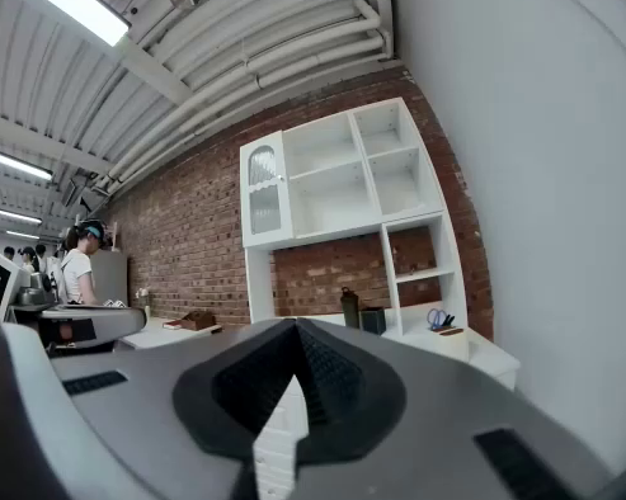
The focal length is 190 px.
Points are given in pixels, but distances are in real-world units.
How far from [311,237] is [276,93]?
126.0 cm

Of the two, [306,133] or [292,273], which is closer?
[306,133]

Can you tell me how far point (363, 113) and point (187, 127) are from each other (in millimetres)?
1565

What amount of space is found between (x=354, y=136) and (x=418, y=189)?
44.4 cm

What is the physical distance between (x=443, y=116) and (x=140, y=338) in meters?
2.387

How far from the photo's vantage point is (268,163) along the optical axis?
96.7 cm

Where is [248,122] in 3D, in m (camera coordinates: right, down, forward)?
(-0.577, -1.156, 1.444)

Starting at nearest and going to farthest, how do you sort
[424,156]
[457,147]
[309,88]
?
[424,156], [457,147], [309,88]

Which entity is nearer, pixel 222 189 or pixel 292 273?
pixel 292 273

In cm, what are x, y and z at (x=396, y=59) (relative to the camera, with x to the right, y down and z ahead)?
(73.9, -152.3, 106.3)

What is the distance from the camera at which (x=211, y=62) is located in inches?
41.56

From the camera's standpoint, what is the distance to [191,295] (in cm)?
147.3

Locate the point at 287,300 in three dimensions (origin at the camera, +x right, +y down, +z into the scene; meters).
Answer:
(-0.160, 0.327, 1.226)

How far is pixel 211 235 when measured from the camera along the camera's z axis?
1.449 meters

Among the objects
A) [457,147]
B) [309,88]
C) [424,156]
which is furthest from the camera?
[309,88]

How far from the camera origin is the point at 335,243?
1.160 metres

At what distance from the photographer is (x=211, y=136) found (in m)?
1.573

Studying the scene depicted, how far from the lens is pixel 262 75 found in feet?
3.557

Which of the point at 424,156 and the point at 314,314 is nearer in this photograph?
the point at 424,156

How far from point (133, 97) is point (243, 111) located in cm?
123.8

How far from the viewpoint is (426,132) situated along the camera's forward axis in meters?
1.030

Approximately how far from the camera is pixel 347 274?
3.709 feet

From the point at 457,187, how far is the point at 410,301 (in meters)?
0.720
